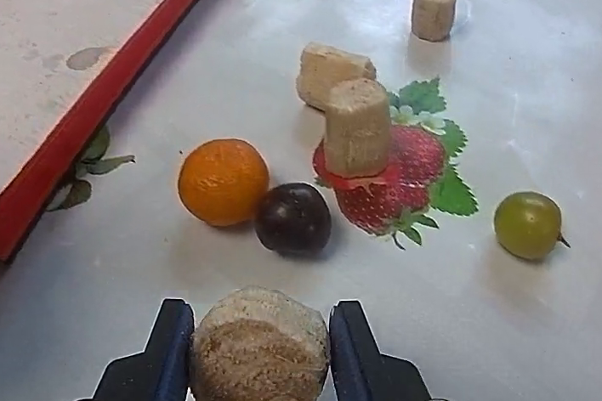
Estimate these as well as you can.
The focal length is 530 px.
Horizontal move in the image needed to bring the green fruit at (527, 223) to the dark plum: left.
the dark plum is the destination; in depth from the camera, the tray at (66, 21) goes closer
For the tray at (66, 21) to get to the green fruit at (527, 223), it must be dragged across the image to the right.
